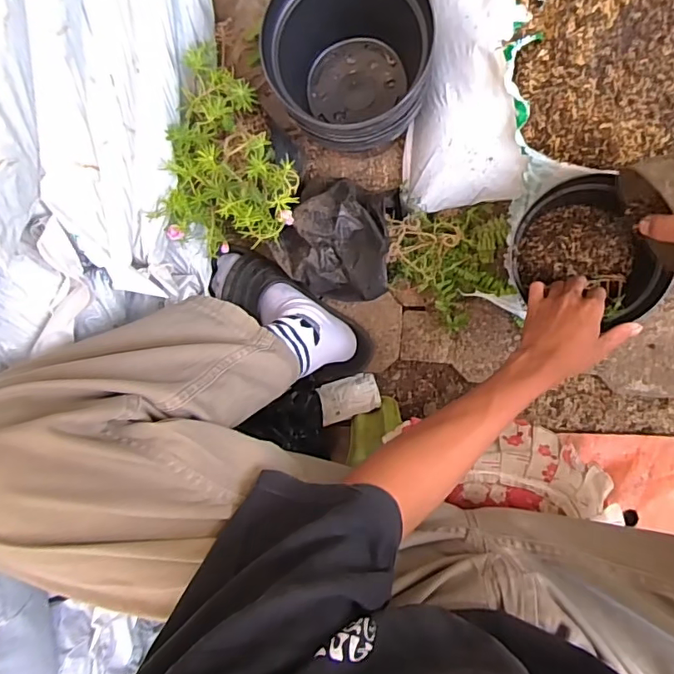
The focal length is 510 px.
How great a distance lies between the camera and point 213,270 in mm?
727

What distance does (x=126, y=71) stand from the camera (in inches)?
20.60

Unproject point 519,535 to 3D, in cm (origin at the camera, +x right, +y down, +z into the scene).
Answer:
(17.1, 18.6, 48.1)

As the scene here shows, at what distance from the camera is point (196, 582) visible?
352 mm

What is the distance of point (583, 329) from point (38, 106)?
53.3cm

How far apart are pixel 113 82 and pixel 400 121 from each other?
29.2cm

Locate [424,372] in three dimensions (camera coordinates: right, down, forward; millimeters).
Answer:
(130, 52, 760)

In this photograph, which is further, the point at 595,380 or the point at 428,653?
the point at 595,380

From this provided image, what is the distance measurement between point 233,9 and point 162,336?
1.645 ft

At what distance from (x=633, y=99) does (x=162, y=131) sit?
546 millimetres

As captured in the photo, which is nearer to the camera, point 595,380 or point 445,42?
point 445,42

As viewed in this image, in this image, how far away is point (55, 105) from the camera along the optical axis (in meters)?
0.423

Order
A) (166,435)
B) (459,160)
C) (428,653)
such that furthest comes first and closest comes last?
(459,160)
(166,435)
(428,653)

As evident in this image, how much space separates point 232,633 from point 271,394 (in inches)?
11.86

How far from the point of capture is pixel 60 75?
0.428m

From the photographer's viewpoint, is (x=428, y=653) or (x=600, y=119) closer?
(x=428, y=653)

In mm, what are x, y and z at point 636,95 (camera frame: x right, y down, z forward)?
(350, -282, 600)

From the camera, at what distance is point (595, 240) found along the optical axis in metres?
0.619

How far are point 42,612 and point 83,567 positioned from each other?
0.554 ft

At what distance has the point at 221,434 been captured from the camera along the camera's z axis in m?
0.425

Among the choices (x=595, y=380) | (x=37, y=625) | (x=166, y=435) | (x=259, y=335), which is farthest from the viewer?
(x=595, y=380)

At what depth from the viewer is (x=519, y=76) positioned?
22.32 inches

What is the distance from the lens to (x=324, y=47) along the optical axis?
2.044 ft
